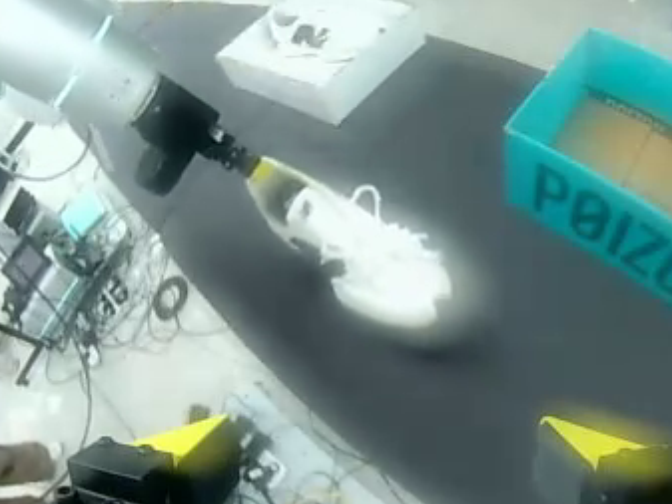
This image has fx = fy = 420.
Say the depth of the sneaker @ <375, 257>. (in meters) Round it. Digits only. 0.45
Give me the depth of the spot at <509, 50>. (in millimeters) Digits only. 1819
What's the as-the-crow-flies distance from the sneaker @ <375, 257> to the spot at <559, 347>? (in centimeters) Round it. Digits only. 26
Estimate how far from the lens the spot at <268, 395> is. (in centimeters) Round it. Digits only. 130
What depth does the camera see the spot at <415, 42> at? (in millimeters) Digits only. 788
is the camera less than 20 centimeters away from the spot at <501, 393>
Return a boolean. false
